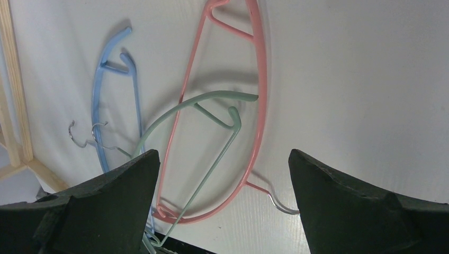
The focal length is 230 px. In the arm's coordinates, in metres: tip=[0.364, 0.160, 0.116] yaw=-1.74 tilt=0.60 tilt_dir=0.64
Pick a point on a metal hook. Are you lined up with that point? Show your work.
Metal hook: at (122, 151)
Where the gripper would land if it went straight down: (268, 102)
Error right in the picture ~ -0.240 m
Error up in the picture ~ -0.131 m
Picture right, in the arm's axes = (cos(yaw), sin(yaw)) = (cos(-1.74), sin(-1.74)) = (-0.168, -0.986)
Picture up, in the arm's axes = (-sin(yaw), cos(yaw)) = (0.986, -0.168)
Move = error right * picture right + error up * picture up = -0.240 * (-0.168, -0.986) + (-0.131) * (0.986, -0.168) = (-0.089, 0.259) m
Goal = tip + move = (0.364, 0.160) + (-0.089, 0.259) = (0.275, 0.419) m
Length of the move = sqrt((-0.089)**2 + 0.259**2) = 0.274 m
Lined up (within 0.02 m)? 0.274 >= 0.02, so no
